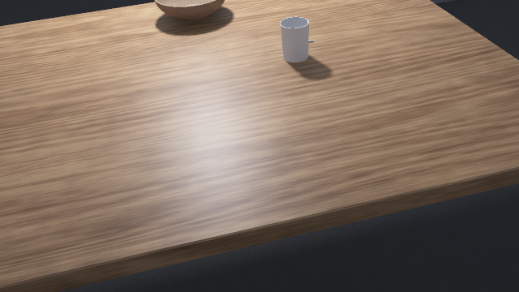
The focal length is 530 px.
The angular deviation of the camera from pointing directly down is 54°.
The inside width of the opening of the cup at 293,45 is 5.0 centimetres.
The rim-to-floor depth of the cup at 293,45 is 6.0 centimetres.
